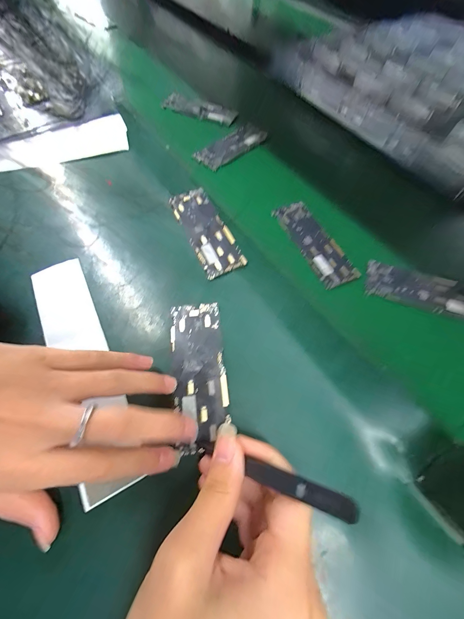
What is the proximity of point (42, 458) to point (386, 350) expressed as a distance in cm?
27.0

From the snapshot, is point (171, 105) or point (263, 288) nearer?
point (263, 288)

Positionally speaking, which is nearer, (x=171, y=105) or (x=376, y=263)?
(x=376, y=263)

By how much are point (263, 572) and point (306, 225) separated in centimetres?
30.4

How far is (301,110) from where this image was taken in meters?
0.45

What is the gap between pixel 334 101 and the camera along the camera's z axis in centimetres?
44.2

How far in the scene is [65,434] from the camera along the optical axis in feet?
0.46

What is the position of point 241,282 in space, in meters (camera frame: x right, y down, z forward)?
(0.010, -0.028, 0.257)

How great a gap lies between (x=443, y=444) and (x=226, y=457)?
6.37 inches

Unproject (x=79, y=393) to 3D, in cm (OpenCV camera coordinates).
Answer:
(-9.6, 5.3, 15.4)

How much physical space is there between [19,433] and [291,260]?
0.26 meters

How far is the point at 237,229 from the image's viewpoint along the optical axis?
0.28 metres

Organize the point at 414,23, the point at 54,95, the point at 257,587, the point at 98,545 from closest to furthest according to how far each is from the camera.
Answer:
the point at 257,587 → the point at 98,545 → the point at 54,95 → the point at 414,23

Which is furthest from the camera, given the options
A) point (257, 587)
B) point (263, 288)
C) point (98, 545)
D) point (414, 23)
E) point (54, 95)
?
point (414, 23)

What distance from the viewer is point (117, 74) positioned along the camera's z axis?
15.34 inches

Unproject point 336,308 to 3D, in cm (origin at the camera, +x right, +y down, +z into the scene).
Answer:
(10.4, -0.1, 24.6)

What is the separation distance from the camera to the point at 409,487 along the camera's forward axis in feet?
0.58

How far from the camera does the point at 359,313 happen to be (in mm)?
246

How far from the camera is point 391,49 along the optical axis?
540 mm

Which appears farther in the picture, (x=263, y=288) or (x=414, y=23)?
(x=414, y=23)

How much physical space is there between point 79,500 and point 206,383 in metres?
0.12

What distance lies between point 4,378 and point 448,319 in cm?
36.8

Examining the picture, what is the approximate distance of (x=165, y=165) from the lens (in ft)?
1.11
